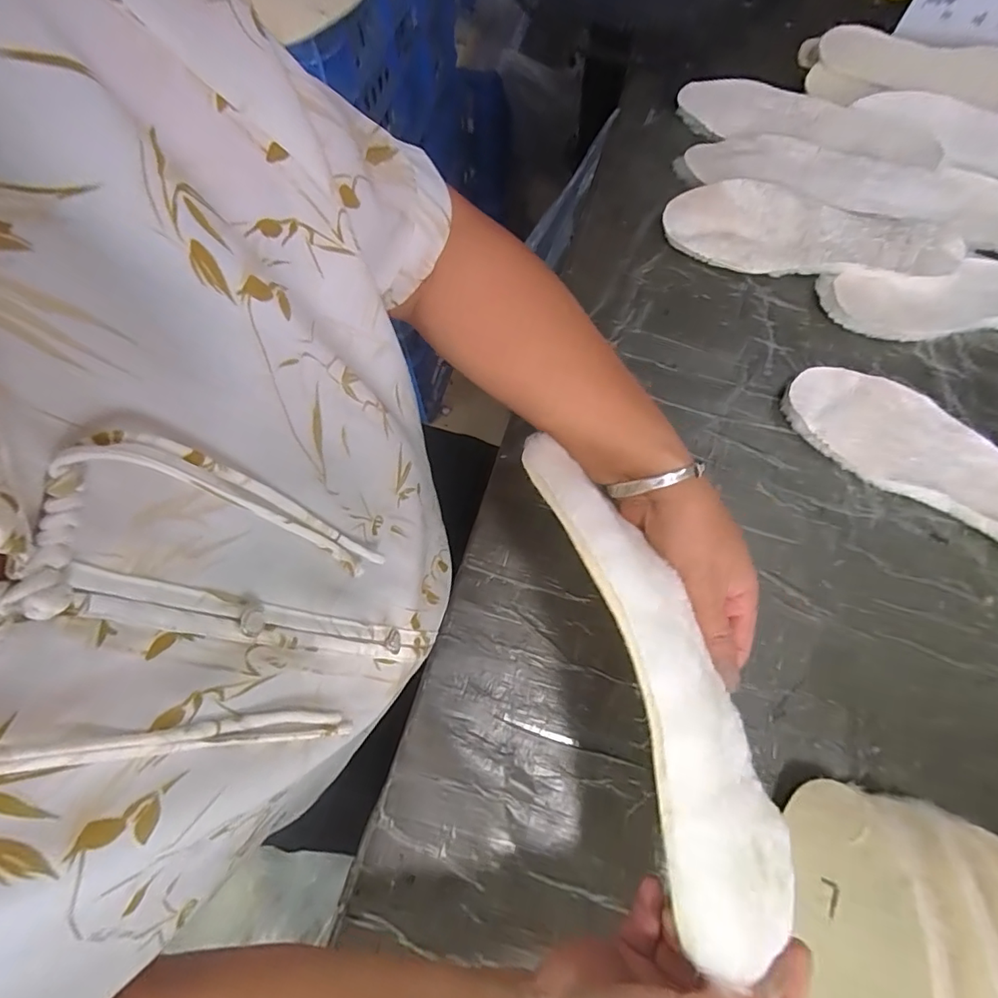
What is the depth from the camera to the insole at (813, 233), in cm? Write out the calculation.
Edge pixels: (662, 214), (964, 257)
True size across the view ≈ 30.8 cm
Size in pixels = √((964 − 662)² + (257 − 214)²) = 305 px
Focal length ≈ 520 px
Depth = focal length × true size / size in pixels = 520 × 30.8 / 305 = 52.5 cm
